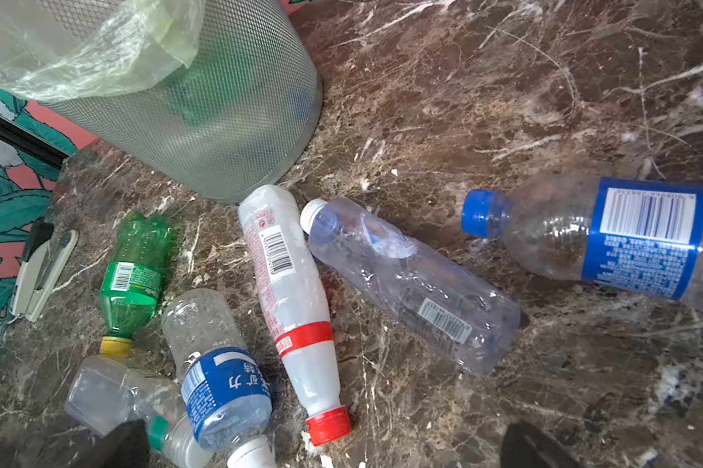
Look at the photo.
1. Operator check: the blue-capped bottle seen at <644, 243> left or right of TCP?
To line up with the blue-capped bottle seen at <644, 243>, the gripper must shift right.
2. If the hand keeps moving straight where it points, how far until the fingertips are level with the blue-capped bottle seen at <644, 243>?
The axial distance from the jaws to the blue-capped bottle seen at <644, 243> is 91 mm.
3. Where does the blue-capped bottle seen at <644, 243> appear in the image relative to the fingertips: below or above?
The blue-capped bottle seen at <644, 243> appears above the fingertips in the image.
